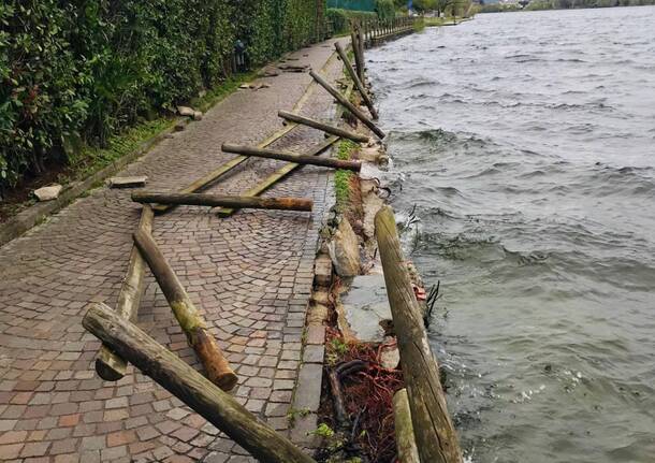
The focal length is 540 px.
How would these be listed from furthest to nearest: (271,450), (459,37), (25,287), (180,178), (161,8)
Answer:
(459,37) > (161,8) > (180,178) > (25,287) > (271,450)

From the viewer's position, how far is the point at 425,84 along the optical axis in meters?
24.9

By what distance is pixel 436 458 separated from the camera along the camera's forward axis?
2701mm

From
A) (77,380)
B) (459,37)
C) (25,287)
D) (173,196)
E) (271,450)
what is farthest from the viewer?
(459,37)

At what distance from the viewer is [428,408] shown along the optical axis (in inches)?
115

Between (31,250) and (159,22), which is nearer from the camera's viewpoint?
(31,250)

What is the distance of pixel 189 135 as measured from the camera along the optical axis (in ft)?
39.0

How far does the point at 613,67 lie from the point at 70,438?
30093 millimetres

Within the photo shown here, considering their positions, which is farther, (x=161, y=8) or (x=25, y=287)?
(x=161, y=8)

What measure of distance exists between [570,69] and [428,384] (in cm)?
2855

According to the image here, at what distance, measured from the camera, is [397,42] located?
47.0 meters

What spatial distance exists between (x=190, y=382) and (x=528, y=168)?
11.2 meters

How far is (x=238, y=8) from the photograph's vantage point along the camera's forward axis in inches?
706

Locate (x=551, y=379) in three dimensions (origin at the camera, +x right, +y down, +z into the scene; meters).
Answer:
(2.30, 1.52, 5.54)

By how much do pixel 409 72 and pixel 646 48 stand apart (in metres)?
16.9

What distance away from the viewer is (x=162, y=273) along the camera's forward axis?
5012 millimetres

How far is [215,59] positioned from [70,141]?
7.69 meters

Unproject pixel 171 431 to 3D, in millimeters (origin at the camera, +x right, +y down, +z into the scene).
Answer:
(-1098, 1403, 3791)

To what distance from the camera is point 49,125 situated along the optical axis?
7.92 meters

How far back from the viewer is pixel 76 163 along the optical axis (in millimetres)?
8867

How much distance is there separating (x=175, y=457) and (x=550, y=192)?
957 cm

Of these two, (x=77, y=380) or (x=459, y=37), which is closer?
(x=77, y=380)

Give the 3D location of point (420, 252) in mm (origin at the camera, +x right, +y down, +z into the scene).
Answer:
(1431, 331, 8312)
